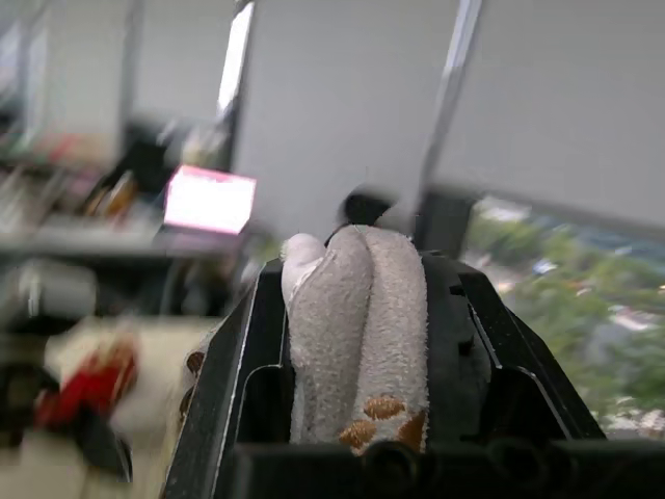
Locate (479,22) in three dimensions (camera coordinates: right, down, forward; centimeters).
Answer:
(37.7, -56.8, 100.7)

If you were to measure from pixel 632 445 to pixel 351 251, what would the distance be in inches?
1.82

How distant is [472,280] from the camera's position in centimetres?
7.8

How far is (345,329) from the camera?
63 millimetres

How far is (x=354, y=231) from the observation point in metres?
0.076

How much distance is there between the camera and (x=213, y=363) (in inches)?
2.49

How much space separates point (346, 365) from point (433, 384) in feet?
0.045

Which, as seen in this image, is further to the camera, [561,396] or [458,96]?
[458,96]

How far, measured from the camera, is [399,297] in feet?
0.218

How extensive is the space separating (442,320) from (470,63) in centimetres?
114.5

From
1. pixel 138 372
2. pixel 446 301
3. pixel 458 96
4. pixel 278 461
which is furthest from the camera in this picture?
pixel 458 96

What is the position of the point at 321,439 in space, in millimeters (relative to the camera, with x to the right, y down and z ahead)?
(-1, 28, 59)

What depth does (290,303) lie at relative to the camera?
6.5 centimetres

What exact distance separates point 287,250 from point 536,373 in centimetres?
5.1

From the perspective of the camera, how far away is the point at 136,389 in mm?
568

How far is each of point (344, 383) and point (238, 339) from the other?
0.019 m

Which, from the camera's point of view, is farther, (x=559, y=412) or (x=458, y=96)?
(x=458, y=96)

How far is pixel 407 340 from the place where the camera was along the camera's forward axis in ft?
0.205

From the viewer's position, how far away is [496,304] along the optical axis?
73mm

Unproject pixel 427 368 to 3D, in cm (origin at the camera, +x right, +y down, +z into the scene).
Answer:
(1.5, 1.9, 6.2)

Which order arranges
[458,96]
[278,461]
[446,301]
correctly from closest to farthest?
[278,461] → [446,301] → [458,96]

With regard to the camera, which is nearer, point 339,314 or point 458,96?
point 339,314
